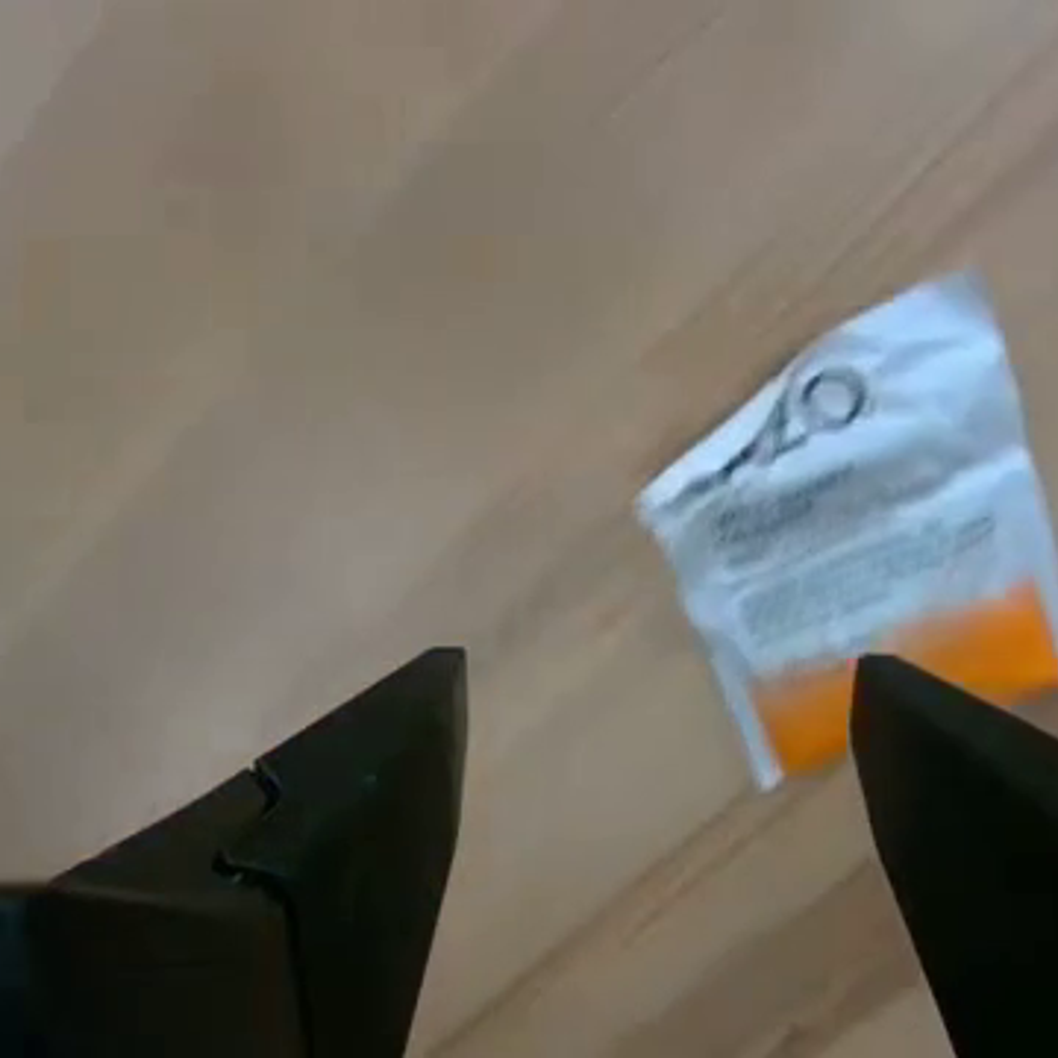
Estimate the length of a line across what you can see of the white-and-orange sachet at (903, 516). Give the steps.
Physical span ~ 6.4 cm
Endpoints: (680, 592), (1037, 471)
Apparent span = sqrt((1037 - 680)**2 + (592 - 471)**2) = 377 px
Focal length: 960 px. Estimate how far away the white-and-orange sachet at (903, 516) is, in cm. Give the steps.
Depth = focal length * physical span / apparent span = 960 * 6.4 / 377 = 16.3 cm
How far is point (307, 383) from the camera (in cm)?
15.0
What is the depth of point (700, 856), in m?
0.19
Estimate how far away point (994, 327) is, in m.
0.15
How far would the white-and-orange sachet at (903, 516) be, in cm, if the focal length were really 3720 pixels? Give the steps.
Depth = focal length * physical span / apparent span = 3720 * 6.4 / 377 = 63.2 cm
